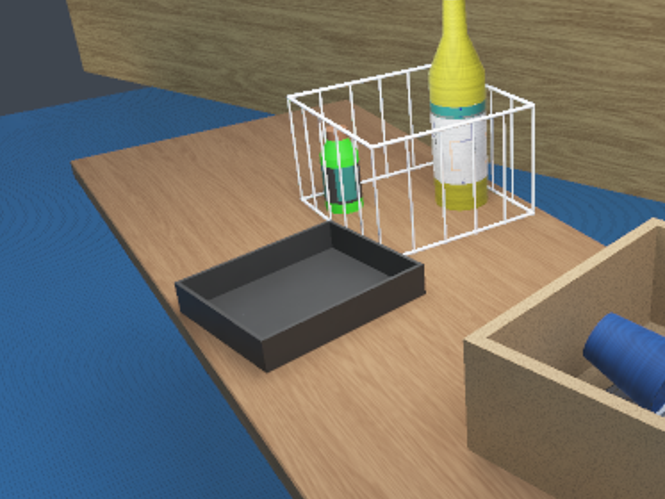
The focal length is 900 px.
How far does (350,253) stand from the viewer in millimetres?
1161

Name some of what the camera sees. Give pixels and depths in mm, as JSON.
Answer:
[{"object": "cup", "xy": [639, 360], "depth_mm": 746}, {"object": "bottle", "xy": [346, 173], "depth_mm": 1262}]

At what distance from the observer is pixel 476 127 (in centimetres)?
121.1

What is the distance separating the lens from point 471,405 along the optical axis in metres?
0.777

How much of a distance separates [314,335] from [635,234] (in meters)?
0.354

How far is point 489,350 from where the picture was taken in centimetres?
73.2

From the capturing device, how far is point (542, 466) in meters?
0.733

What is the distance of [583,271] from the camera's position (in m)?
0.831

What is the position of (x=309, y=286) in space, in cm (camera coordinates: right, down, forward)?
(-2.7, 4.4, 110.5)

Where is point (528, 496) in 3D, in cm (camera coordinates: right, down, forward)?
(16.5, 20.9, 74.2)

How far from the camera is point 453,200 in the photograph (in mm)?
1256

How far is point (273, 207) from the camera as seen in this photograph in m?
1.332
